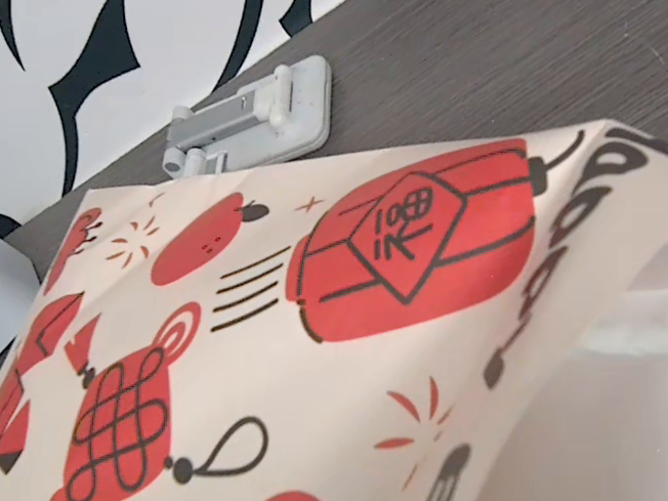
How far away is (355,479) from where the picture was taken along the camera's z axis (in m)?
0.14

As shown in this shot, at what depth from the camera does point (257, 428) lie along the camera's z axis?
0.16 metres

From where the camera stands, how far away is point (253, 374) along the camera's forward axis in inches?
6.60

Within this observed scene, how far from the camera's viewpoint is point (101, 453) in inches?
7.58

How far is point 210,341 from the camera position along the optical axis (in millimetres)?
187

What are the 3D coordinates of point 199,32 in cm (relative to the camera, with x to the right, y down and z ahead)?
(-9.3, -14.6, 50.1)

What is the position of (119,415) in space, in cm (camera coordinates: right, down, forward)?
(-5.8, 4.3, 19.7)

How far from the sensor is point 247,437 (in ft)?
0.52

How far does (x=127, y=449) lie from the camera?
7.33 inches

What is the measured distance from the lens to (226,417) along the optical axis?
6.53 inches

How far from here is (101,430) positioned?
198 millimetres

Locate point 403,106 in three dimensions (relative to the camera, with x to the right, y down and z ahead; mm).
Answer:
(41, -77, 387)
